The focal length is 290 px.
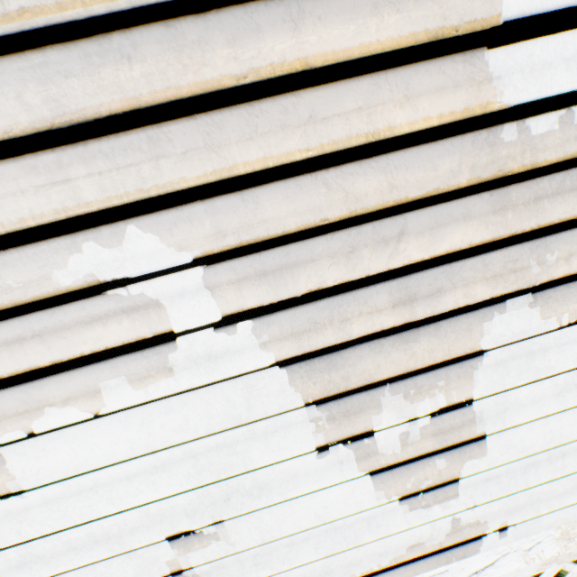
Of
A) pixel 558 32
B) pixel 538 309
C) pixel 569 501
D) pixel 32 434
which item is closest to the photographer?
pixel 558 32

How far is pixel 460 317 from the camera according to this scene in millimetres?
1196

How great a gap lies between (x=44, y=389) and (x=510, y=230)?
1837 mm

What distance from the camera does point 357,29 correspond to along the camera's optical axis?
2.83ft

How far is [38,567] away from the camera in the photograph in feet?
4.11

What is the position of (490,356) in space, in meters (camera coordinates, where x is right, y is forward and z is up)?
(0.89, 1.27, -0.30)

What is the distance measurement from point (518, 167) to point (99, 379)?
171 centimetres

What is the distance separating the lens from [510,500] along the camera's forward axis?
1.57 m

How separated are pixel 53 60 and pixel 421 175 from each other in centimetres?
115

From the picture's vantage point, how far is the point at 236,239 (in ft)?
3.23

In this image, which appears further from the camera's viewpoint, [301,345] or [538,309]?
[538,309]

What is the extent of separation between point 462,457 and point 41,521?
1899mm

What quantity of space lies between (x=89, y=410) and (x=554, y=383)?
6.66 ft

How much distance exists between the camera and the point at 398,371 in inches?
48.4

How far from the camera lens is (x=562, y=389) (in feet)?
4.56

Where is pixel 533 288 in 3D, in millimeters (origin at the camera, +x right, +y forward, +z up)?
(1022, 1205, 2)

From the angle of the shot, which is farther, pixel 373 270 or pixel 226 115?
pixel 373 270

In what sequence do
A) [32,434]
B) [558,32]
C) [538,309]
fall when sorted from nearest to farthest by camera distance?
[558,32] → [32,434] → [538,309]

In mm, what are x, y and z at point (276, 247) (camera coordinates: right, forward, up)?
(-43, 1011, 144)

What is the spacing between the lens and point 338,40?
86 centimetres

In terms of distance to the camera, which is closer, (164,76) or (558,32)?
(164,76)

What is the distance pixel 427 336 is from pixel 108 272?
123 centimetres

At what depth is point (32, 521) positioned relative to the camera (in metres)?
1.18
